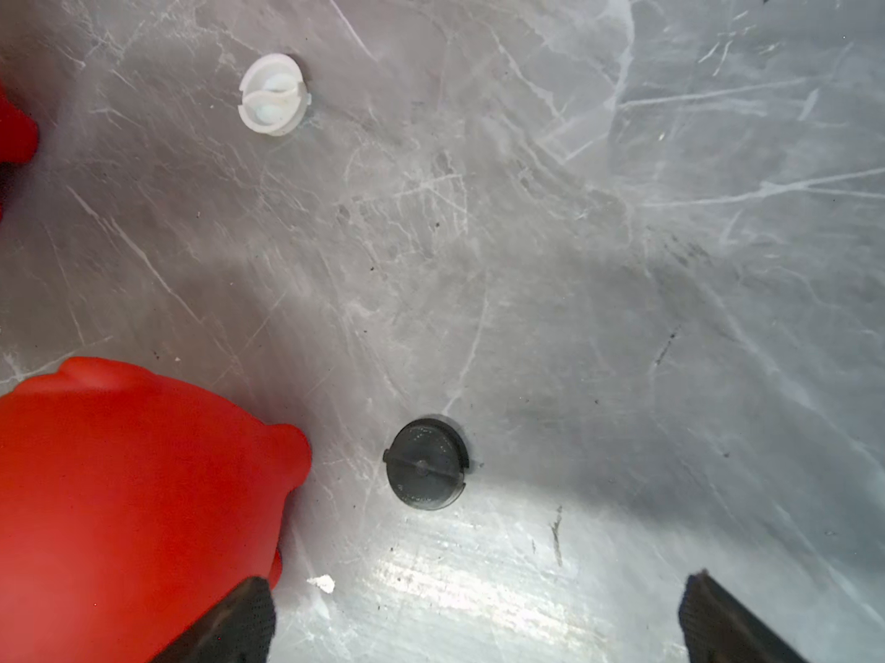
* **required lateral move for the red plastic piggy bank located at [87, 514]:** Left
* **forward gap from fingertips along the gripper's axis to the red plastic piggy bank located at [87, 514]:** 1 inch
